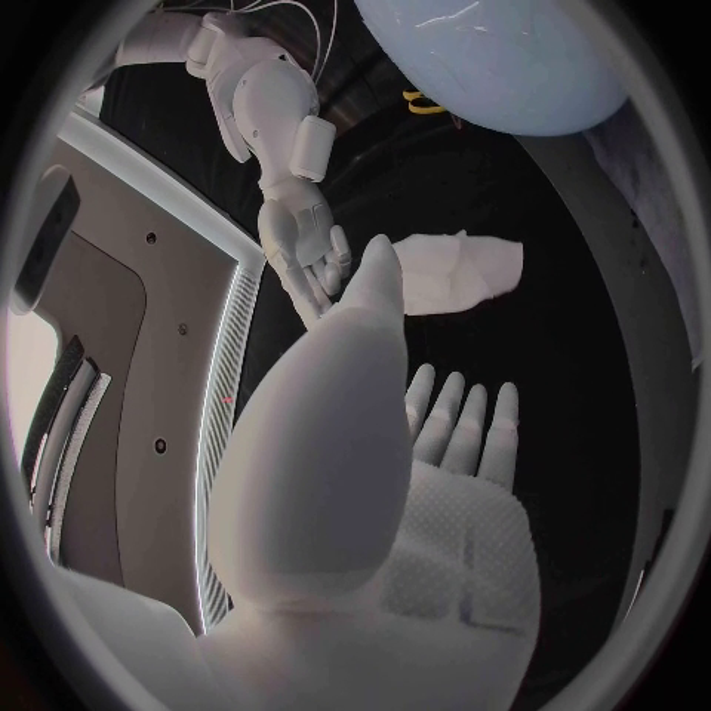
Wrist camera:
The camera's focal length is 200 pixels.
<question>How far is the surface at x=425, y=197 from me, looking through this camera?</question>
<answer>Its depth is about 67 cm.</answer>
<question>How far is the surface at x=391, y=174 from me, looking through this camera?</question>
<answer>Its depth is about 80 cm.</answer>
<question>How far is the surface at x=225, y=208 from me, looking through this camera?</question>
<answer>Its depth is about 120 cm.</answer>
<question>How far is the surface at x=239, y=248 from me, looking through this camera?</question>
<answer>Its depth is about 134 cm.</answer>
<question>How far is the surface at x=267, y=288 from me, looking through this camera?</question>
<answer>Its depth is about 137 cm.</answer>
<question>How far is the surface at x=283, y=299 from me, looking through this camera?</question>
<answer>Its depth is about 117 cm.</answer>
